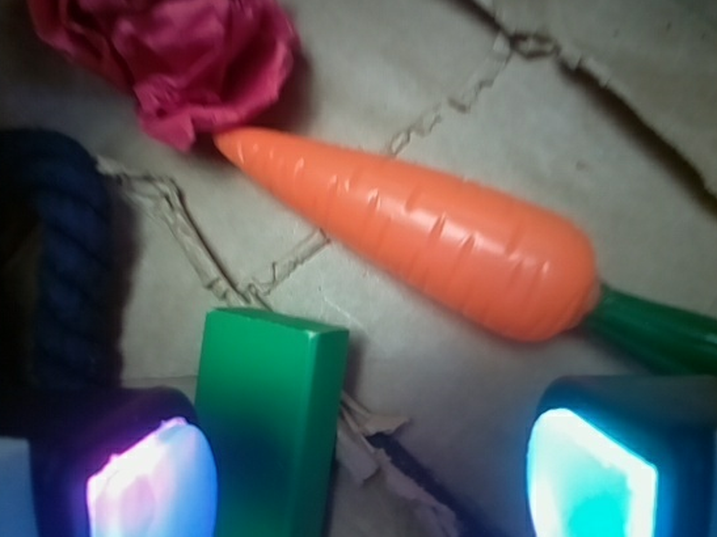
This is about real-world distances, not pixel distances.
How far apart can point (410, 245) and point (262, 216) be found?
0.045 metres

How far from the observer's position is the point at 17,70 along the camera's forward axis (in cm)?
10.8

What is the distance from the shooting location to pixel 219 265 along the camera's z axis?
11.6 cm

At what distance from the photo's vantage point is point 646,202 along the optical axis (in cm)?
11.2

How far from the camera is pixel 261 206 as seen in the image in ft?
0.386

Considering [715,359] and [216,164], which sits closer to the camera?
[715,359]

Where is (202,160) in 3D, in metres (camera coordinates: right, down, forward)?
(-0.044, -0.031, 0.121)

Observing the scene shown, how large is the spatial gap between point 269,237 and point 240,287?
0.050ft

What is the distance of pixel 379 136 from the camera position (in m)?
0.119

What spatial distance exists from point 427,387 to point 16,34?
0.465 feet

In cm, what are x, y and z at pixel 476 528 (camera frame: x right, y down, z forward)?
(2.8, 6.2, 10.1)

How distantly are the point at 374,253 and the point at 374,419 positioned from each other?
40 millimetres

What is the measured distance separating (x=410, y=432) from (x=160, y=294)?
0.075 metres

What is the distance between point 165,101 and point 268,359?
6.7cm

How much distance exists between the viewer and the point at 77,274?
102 mm

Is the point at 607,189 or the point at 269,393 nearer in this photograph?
the point at 269,393

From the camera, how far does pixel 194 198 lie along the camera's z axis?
120 millimetres

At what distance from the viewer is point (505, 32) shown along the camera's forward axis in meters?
0.121

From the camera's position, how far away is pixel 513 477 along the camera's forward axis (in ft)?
0.337

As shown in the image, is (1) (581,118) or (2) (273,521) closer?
(2) (273,521)

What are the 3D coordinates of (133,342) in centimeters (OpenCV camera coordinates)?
(-6.0, 2.0, 11.4)
